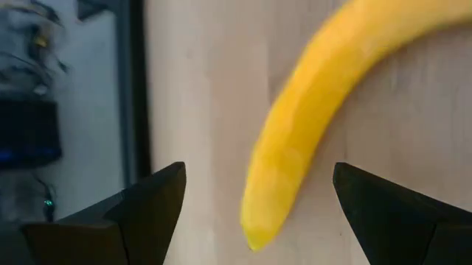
Question: Are the gripper fingertips closer than 5 inches to the banana near (372,26)?
Answer: yep

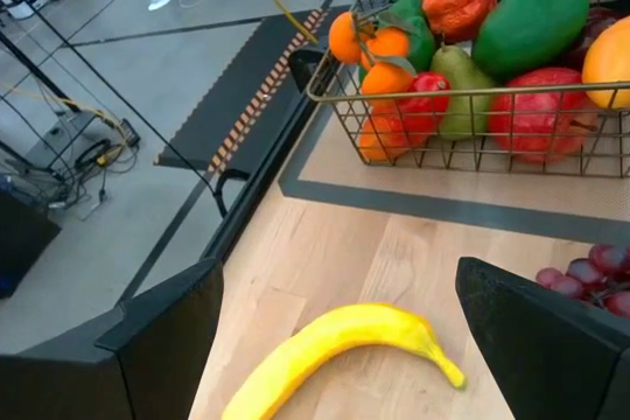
Question: Are the gripper fingertips closer than 8 inches to the basket near (618,147)?
Answer: nope

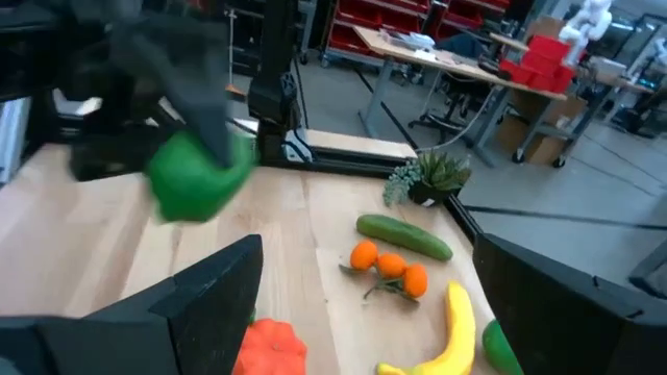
Question: Are the gripper fingertips closer than 20 inches to the cucumber near (380,227)?
Answer: yep

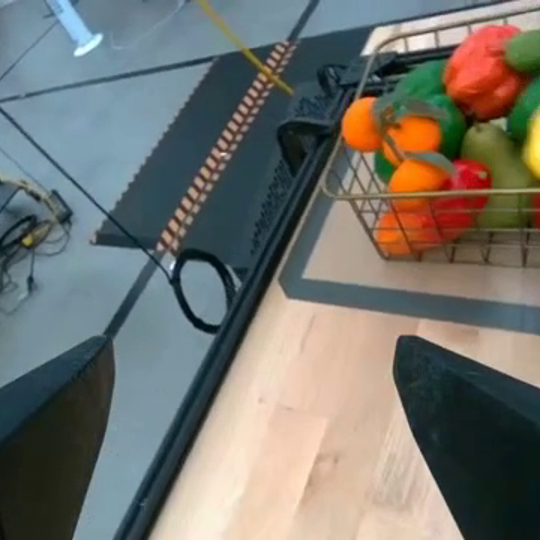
Question: Are the gripper fingertips closer than 10 inches to the basket near (519,248)?
Answer: nope

